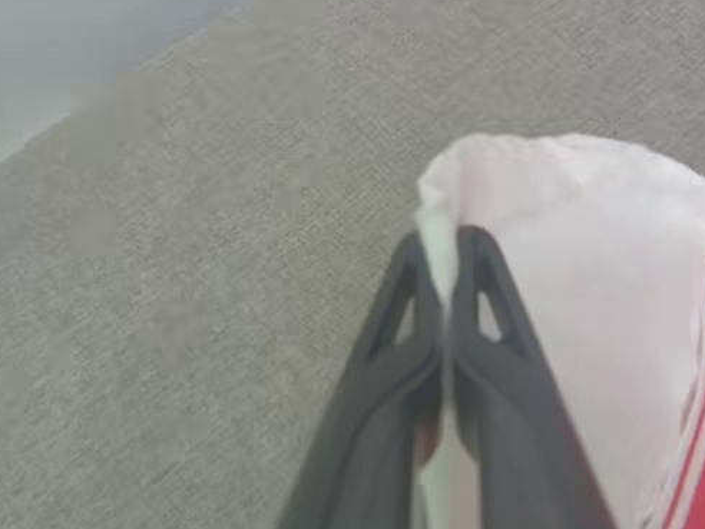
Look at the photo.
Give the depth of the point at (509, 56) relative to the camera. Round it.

about 0.28 meters

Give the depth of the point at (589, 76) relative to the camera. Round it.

about 0.27 meters

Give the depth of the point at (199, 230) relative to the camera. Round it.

about 0.28 meters

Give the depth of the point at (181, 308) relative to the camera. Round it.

about 0.27 meters

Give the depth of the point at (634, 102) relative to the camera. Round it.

about 0.26 meters

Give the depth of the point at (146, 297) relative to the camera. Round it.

about 0.27 meters

